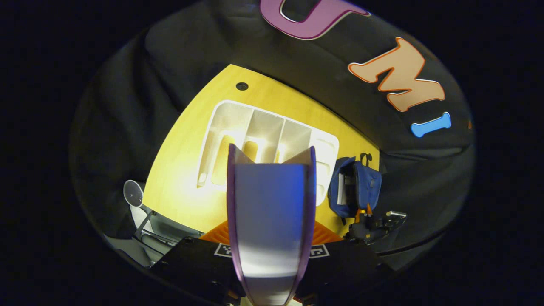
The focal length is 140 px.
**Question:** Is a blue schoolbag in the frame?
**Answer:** yes

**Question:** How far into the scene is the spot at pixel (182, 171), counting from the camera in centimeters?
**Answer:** 36.5

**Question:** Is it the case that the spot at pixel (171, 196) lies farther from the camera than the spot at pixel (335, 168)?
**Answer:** no

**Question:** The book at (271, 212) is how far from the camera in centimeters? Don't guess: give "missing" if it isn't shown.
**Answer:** 5.8

